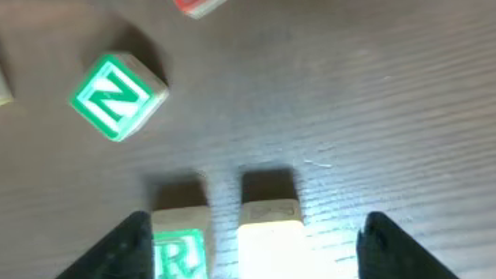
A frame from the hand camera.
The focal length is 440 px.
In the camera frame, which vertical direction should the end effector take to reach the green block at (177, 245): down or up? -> Down.
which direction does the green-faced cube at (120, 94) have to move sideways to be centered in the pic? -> Right.
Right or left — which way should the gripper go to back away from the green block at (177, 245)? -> Right.
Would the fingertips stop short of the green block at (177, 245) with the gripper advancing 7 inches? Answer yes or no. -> No.
